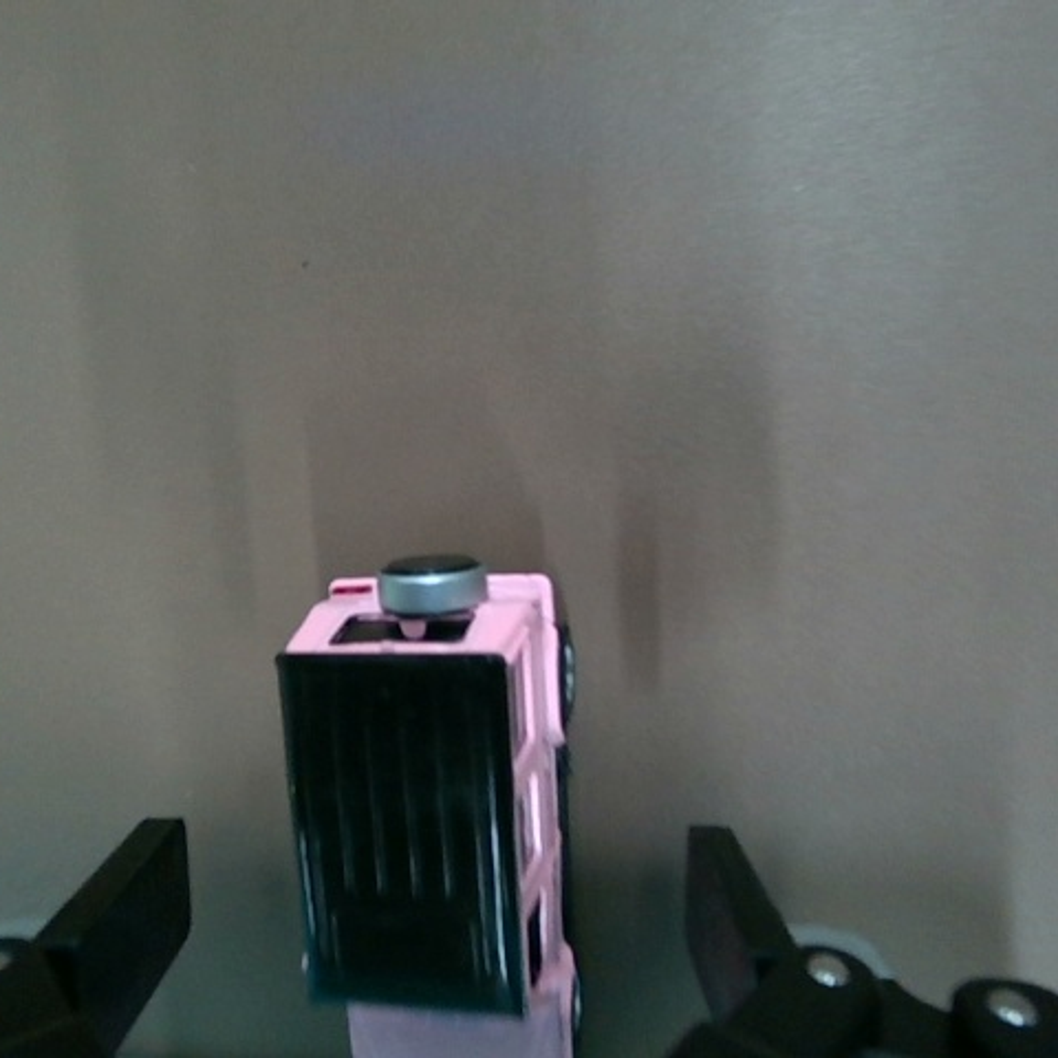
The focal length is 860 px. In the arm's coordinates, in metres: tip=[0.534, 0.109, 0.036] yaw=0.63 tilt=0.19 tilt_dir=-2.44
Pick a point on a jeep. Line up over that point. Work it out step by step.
Jeep: pixel (428, 829)
Going straight down, the gripper lands at: (445, 842)
Error right in the picture ≈ 0.001 m
Error up in the picture ≈ 0.012 m
Picture right, in the arm's axes = (cos(yaw), sin(yaw)) = (cos(0.63), sin(0.63)) = (0.808, 0.589)
Picture up, in the arm's axes = (-sin(yaw), cos(yaw)) = (-0.589, 0.808)
Move = error right × picture right + error up × picture up = 0.001 × (0.808, 0.589) + 0.012 × (-0.589, 0.808) = (-0.006, 0.010) m
New position = tip + move = (0.534, 0.109) + (-0.006, 0.010) = (0.528, 0.119) m
Distance to move = √((-0.006)² + 0.010²) = 0.012 m
Lined up before the move (within 0.02 m)? 0.012 < 0.02, so yes
